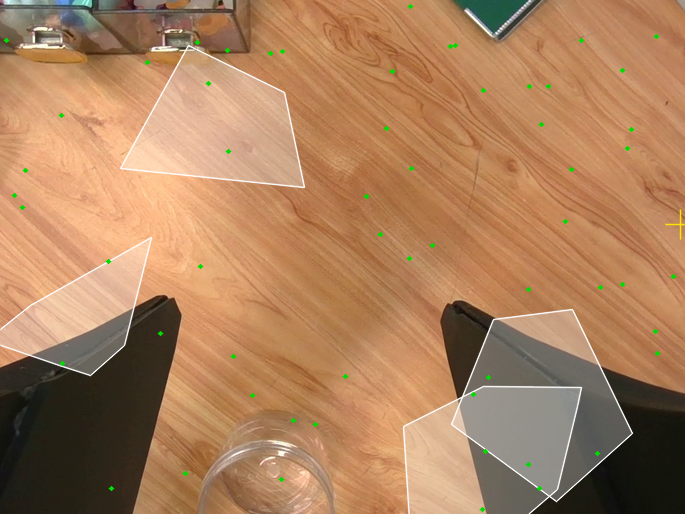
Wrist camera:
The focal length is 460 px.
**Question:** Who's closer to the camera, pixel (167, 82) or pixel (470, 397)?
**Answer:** pixel (470, 397)

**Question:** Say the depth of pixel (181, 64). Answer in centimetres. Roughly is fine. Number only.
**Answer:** 30

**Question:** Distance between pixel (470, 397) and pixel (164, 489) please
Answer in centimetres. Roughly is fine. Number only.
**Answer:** 29

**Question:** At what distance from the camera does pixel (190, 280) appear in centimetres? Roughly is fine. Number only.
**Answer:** 32

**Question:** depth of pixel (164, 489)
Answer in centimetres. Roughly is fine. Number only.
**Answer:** 33

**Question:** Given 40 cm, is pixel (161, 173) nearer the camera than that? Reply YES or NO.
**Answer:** YES.

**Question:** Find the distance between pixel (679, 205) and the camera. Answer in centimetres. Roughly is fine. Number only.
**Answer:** 33

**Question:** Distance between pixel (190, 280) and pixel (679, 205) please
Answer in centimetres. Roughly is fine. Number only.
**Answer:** 35

